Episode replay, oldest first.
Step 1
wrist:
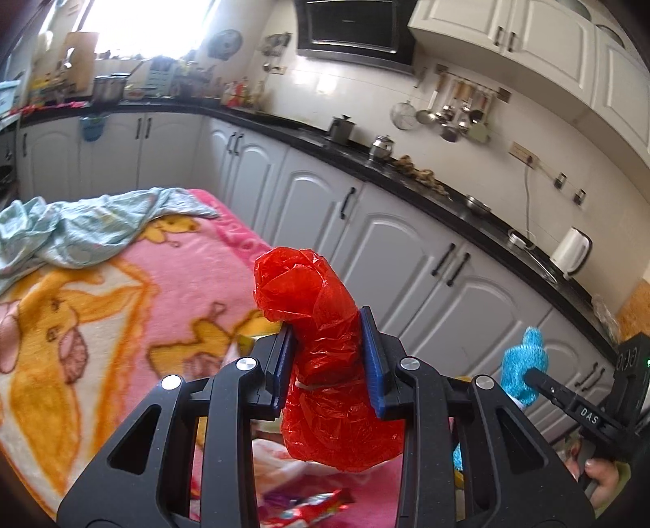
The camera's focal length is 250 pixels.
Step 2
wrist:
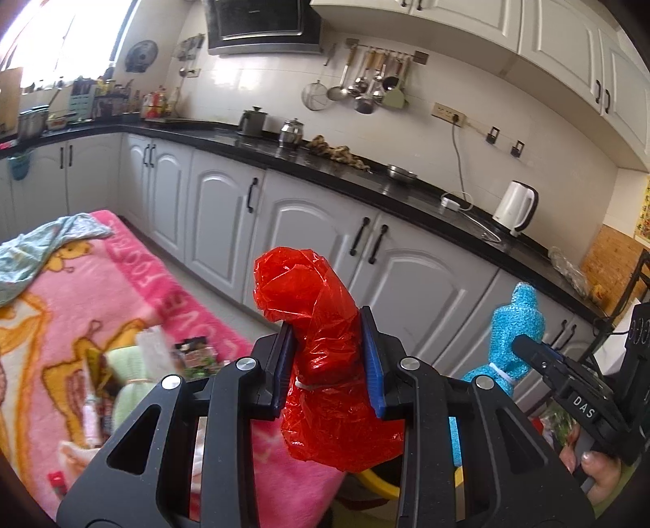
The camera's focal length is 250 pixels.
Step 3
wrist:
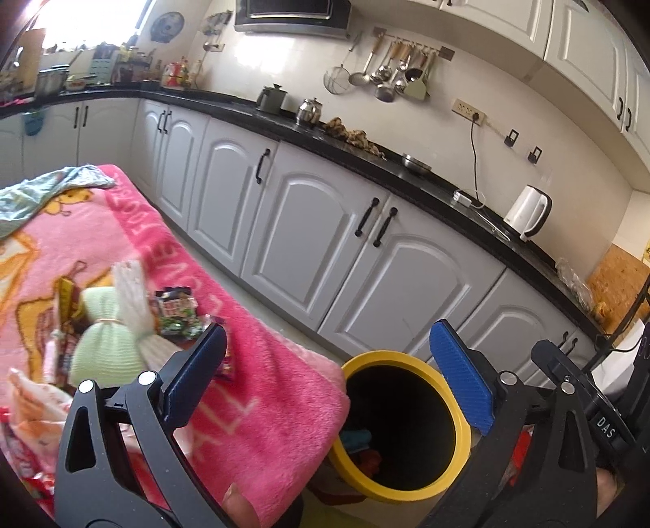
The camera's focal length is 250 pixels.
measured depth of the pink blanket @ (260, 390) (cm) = 22.2
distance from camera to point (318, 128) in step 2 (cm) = 119.9
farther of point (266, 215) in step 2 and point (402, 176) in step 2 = point (402, 176) in step 2
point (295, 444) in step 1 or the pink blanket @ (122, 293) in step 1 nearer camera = point (295, 444) in step 1
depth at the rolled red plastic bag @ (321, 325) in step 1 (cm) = 10.0
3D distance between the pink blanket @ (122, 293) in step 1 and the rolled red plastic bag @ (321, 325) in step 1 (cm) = 33.8
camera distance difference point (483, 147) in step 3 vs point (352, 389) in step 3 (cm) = 49.7
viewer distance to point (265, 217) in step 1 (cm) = 117.7
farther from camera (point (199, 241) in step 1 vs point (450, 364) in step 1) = point (450, 364) in step 1
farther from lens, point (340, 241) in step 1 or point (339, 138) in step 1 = point (339, 138) in step 1
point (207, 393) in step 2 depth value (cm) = 6.6
